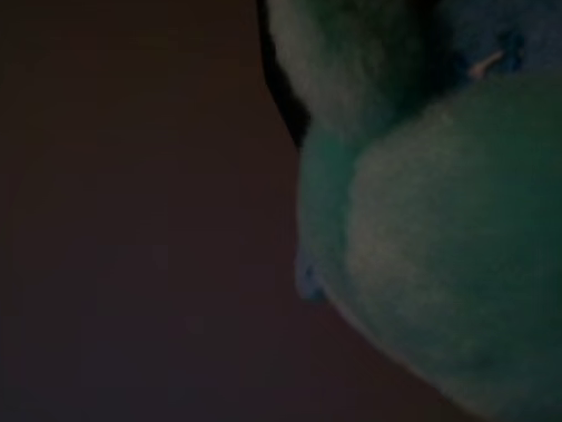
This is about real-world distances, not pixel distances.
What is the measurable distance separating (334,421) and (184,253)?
21.2 centimetres

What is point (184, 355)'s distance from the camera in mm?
366

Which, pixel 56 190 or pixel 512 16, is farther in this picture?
pixel 56 190

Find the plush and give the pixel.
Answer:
[479, 249]

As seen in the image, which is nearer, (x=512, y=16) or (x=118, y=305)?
(x=512, y=16)

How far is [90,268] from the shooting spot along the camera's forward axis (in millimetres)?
351

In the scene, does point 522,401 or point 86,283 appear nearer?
point 522,401

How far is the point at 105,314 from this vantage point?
1.139ft

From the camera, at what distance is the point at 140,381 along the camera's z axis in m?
0.344

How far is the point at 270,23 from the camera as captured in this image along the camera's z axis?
7.5 cm

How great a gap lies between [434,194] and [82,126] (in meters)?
0.370

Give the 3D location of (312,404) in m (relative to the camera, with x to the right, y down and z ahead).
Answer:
(0.029, 0.182, 0.402)

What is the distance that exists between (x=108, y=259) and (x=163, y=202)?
0.226 feet

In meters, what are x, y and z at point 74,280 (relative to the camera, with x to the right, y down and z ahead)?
(-0.157, 0.053, 0.344)

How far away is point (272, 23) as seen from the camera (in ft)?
0.245

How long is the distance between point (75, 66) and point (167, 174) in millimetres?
115

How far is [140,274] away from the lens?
36.8 centimetres

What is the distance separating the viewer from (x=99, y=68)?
399mm
